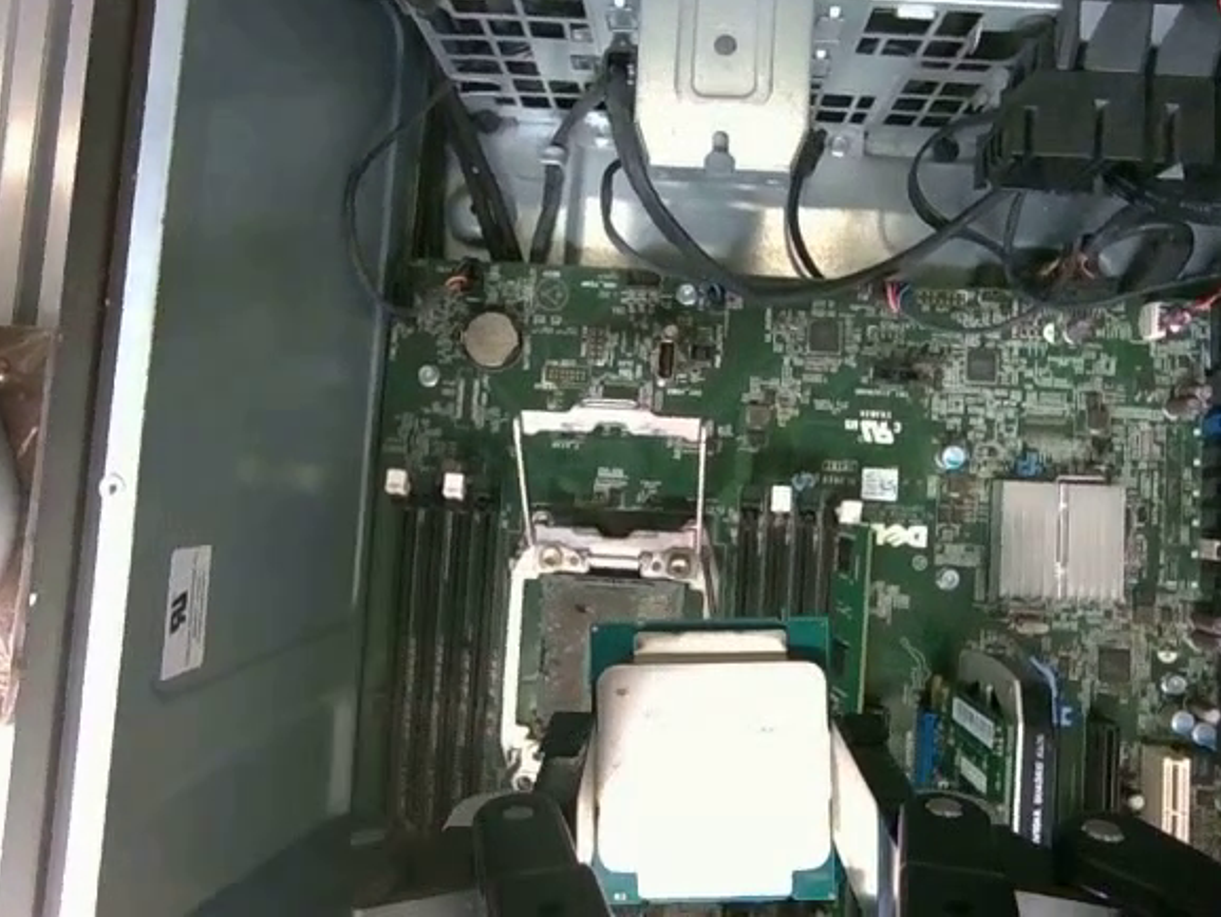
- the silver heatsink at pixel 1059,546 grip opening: 46 millimeters
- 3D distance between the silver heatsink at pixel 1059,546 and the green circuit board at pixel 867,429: 78 millimeters
